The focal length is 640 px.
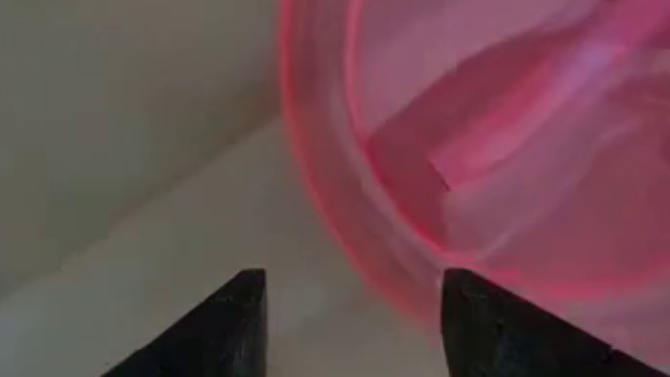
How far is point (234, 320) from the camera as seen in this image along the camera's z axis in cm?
8.2

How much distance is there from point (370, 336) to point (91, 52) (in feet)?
0.34

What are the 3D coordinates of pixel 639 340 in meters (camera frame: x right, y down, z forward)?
(0.089, 0.045, 0.192)

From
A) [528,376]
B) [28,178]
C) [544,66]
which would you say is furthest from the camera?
[544,66]

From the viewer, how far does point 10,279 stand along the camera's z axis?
157 millimetres

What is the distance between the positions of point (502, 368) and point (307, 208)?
0.09 meters

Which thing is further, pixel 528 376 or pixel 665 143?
pixel 665 143

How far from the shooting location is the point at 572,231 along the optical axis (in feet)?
0.60

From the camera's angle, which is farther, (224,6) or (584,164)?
(584,164)

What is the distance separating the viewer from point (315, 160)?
0.549ft

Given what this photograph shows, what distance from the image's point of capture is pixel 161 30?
156 mm

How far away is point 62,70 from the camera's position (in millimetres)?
153

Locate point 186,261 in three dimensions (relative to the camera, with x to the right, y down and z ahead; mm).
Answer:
(-39, 19, 165)

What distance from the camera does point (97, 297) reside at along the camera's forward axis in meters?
0.16

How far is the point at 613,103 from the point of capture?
0.593 ft

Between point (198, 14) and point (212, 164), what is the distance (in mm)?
38

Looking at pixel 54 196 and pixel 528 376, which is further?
pixel 54 196

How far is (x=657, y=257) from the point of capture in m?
0.19

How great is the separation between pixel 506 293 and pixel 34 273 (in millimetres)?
119

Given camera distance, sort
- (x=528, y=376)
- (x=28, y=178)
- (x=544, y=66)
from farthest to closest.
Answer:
(x=544, y=66) > (x=28, y=178) > (x=528, y=376)

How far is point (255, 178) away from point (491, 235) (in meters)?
0.07

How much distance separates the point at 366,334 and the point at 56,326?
82 millimetres

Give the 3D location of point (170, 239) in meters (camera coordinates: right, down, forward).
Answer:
(-0.042, 0.013, 0.163)
